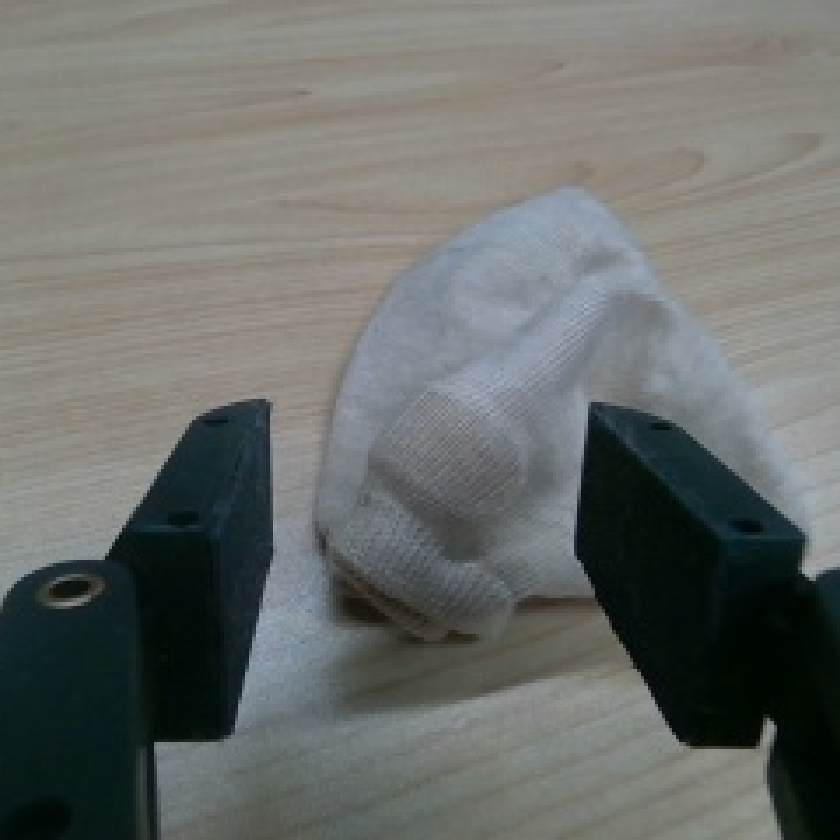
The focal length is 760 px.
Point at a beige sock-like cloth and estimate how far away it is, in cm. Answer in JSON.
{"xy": [530, 327], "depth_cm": 12.7}
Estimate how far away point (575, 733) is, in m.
0.13
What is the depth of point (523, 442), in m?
0.12
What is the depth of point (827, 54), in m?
0.30
